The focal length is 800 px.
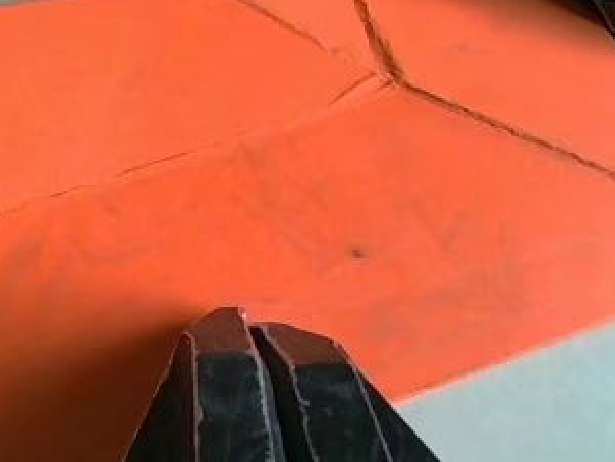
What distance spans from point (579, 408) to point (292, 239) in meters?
0.045

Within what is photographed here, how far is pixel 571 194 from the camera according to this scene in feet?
0.424

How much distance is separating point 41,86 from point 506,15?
0.266 ft

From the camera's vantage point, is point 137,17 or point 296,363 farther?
point 137,17

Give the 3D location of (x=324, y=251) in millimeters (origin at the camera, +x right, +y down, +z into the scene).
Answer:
(2, 3, 115)

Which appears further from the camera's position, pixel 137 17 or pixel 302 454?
pixel 137 17

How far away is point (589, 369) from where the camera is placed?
0.117 meters

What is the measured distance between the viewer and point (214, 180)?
0.116m

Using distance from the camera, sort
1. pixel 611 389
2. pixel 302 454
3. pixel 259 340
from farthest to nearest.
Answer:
1. pixel 611 389
2. pixel 259 340
3. pixel 302 454

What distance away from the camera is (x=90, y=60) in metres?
0.120

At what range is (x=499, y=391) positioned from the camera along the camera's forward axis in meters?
0.111

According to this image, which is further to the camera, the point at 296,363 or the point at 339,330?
the point at 339,330

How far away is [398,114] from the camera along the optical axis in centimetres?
12.9

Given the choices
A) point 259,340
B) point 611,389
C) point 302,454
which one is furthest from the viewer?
point 611,389

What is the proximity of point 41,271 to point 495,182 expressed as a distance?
70mm

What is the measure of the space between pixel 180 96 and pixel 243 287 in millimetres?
33

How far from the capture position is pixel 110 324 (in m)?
0.101

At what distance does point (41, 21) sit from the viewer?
0.395 feet

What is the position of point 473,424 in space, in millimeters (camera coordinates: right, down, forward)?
(22, 26, 109)

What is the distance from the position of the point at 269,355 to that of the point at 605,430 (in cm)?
5.5

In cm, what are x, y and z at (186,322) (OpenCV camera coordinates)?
(-1.6, 1.2, 10.4)

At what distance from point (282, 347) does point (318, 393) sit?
13 millimetres

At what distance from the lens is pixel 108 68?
120mm
